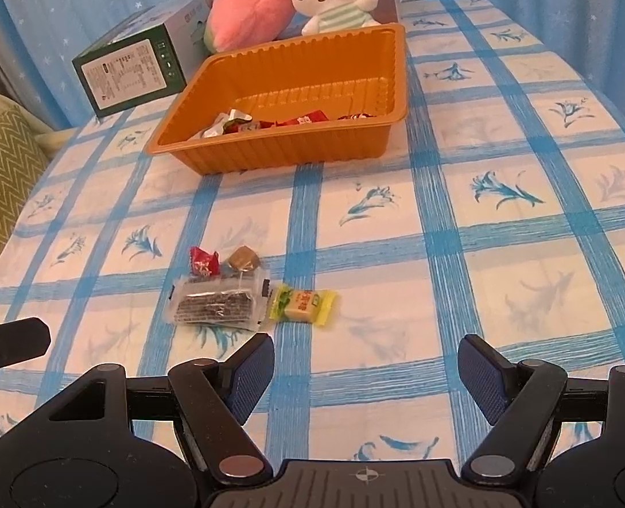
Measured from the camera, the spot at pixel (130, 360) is 0.33 m away.
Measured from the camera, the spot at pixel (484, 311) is 0.28 m away.
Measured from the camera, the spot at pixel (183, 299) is 0.34 m away.
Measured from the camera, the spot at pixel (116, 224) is 0.47 m away.
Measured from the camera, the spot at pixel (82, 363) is 0.34 m away.
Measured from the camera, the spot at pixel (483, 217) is 0.34 m away.
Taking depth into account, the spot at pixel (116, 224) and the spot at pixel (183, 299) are 0.20 m apart.
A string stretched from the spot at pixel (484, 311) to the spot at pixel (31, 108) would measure 1.70 m.
